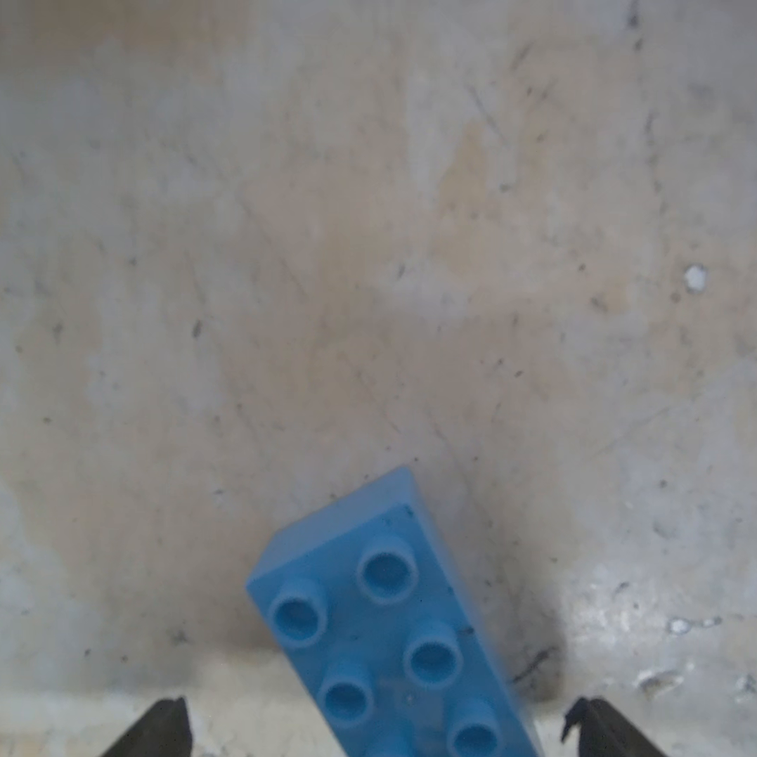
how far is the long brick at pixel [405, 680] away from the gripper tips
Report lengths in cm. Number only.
2.3
